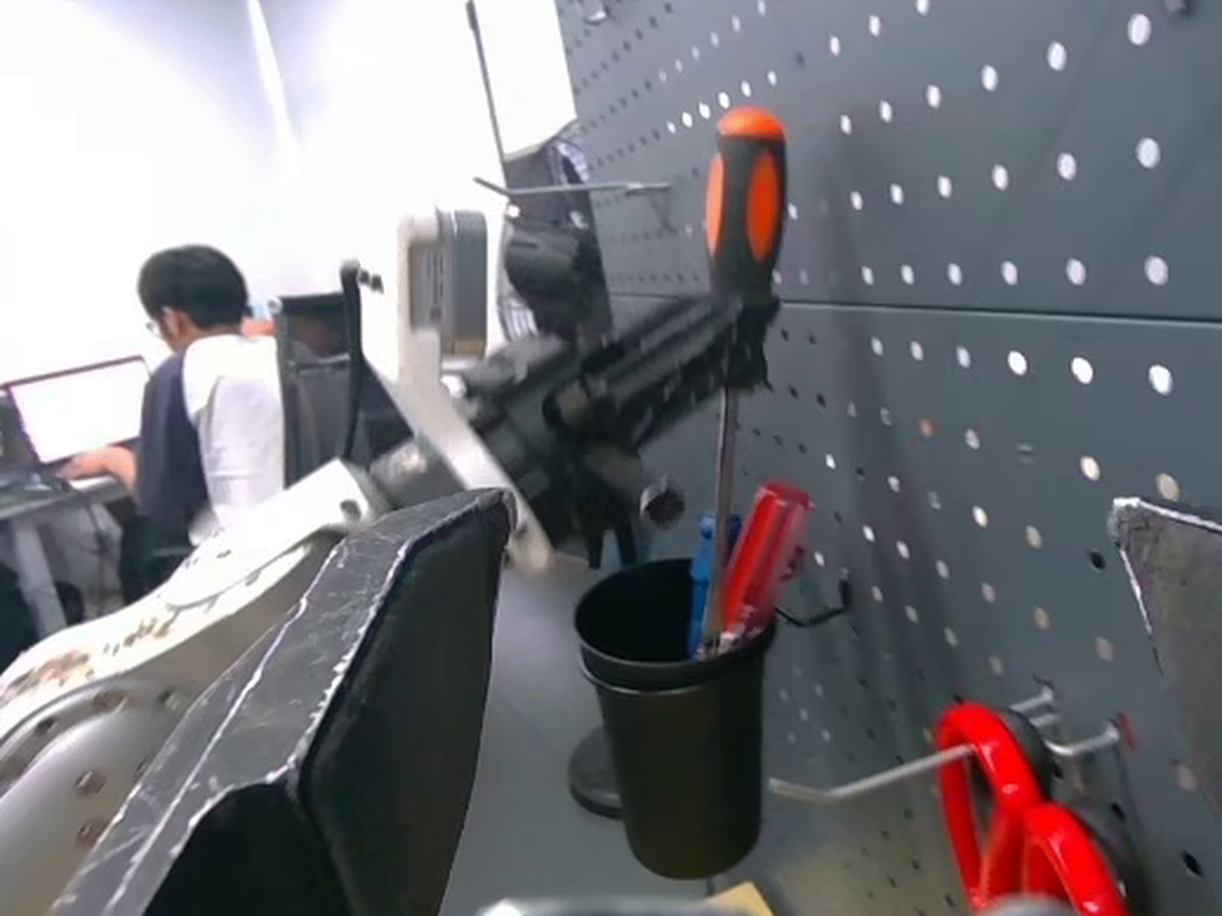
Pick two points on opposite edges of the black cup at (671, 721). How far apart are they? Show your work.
Real size ≈ 6.6 cm
Endpoints: (606, 737), (761, 699)
Size in the image = √((761 − 606)² + (737 − 699)²) = 160 px
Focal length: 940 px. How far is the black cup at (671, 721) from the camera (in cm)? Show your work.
Depth = focal length × real size ÷ size in the image = 940 × 6.6 ÷ 160 = 38.8 cm
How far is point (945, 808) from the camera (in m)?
0.266
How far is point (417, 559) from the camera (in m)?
0.079
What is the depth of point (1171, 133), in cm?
19.4
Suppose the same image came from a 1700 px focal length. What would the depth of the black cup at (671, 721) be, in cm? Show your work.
Depth = focal length × real size ÷ size in the image = 1700 × 6.6 ÷ 160 = 70.1 cm
